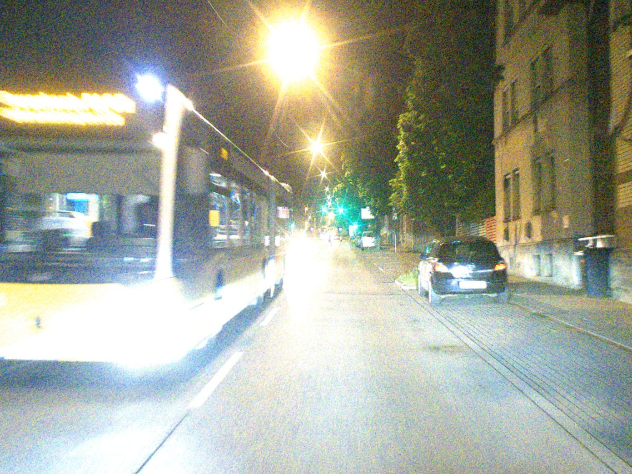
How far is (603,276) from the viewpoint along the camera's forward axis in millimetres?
15925

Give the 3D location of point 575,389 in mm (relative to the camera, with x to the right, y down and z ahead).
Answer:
(2659, 1493, 7391)

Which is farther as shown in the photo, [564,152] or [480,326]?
[564,152]

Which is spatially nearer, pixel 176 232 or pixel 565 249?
pixel 176 232

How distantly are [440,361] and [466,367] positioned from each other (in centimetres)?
48

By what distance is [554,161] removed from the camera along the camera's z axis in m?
20.8

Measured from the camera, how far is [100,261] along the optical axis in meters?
7.68

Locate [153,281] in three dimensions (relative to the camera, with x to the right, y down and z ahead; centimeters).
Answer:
(-166, 44, 764)

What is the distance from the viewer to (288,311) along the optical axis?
15.1 meters

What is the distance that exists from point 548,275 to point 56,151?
1628cm

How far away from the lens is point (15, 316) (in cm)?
768

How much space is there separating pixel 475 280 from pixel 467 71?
7818 mm

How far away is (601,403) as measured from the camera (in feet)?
22.2

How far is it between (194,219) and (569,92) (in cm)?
1299

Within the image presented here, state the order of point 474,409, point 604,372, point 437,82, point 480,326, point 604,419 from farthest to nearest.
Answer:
point 437,82 → point 480,326 → point 604,372 → point 474,409 → point 604,419

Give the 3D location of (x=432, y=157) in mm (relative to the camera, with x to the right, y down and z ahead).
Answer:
(3433, -2236, 21509)

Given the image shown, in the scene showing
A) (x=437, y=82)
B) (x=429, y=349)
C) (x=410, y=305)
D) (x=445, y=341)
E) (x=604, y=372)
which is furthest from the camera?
(x=437, y=82)

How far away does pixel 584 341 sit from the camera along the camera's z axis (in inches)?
413

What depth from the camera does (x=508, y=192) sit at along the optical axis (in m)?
26.4

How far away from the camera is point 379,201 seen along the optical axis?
5348 centimetres

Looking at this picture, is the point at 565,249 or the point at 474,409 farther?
the point at 565,249

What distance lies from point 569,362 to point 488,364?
38.5 inches

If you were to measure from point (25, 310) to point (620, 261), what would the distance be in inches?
482
